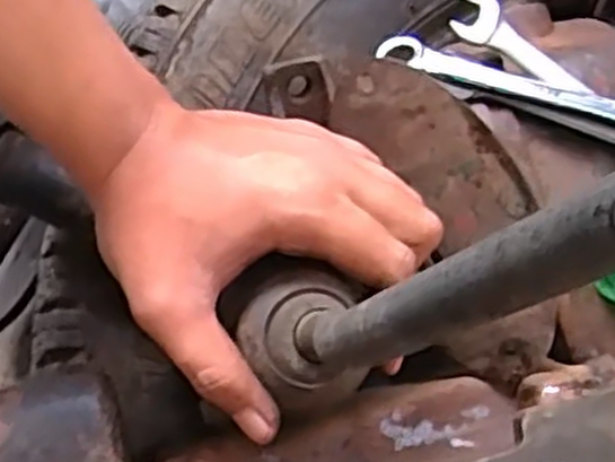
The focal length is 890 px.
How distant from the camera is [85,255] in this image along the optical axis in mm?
515

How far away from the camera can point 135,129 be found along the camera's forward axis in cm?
34.8

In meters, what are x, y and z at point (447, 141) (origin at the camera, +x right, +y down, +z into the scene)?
(0.062, -0.039, 0.389)

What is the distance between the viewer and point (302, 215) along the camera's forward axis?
0.329m

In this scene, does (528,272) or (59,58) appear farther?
(59,58)

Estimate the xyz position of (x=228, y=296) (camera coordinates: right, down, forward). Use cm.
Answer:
(-3.0, 2.5, 34.4)

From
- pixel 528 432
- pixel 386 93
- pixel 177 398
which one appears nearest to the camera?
pixel 528 432

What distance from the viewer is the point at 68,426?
1.237ft

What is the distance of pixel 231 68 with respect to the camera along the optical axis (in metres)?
0.560

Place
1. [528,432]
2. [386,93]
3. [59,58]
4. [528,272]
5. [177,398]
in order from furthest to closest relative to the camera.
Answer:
[177,398], [386,93], [528,432], [59,58], [528,272]

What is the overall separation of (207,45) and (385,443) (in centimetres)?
28.1

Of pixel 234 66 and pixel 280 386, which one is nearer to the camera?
pixel 280 386

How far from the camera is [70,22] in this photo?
324 millimetres

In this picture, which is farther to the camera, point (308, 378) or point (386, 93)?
point (386, 93)

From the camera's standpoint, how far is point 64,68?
327 mm

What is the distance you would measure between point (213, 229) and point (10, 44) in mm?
97

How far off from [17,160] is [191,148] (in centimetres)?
18.6

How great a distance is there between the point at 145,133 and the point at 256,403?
0.368 ft

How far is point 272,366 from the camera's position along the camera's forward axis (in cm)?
33.7

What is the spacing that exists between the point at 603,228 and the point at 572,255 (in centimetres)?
1.2

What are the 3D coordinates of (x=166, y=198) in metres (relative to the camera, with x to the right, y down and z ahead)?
(-0.053, -0.012, 0.341)

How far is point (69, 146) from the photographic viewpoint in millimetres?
342

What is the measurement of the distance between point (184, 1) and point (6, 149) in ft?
0.490
